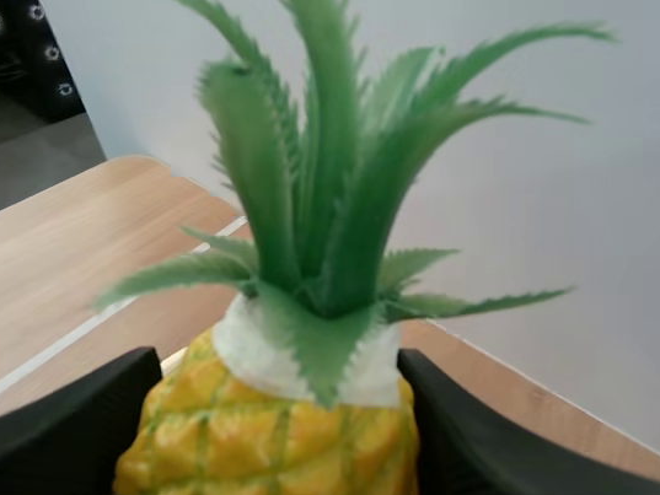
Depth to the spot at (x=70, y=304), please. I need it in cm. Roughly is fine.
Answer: 45 cm
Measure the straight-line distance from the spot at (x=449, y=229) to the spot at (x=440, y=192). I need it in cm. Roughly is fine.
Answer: 3 cm
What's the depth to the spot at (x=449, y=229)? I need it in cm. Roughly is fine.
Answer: 36 cm
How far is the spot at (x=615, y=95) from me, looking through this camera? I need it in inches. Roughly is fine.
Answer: 9 in
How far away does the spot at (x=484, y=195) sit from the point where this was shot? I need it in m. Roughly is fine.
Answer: 0.32 m
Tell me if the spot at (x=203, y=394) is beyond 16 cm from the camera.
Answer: no
